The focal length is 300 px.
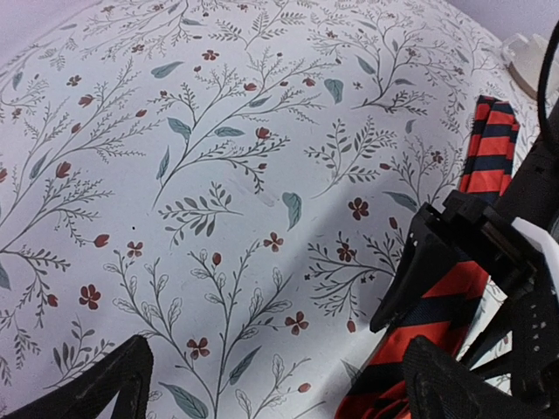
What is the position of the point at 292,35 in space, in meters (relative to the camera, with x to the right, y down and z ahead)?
(0.016, -0.186, 0.290)

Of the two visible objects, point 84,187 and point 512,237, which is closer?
point 512,237

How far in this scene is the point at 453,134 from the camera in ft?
0.862

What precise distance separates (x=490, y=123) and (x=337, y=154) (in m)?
0.205

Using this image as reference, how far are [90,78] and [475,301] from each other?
39.1 centimetres

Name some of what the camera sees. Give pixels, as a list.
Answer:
- tie (489, 167)

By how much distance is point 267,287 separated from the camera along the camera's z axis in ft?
0.598

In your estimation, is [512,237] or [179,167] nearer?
[512,237]

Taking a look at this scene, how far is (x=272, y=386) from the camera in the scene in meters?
0.157

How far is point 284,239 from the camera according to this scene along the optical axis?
0.196m

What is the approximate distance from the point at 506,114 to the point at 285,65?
272mm

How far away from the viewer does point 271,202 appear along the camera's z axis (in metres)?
0.206

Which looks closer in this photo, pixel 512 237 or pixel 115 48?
pixel 512 237

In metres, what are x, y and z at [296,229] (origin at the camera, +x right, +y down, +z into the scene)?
(0.013, 0.016, 0.201)

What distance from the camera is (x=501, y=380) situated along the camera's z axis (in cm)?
16.8

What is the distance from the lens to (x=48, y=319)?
150mm

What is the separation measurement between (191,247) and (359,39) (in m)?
0.295

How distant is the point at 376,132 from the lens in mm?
246
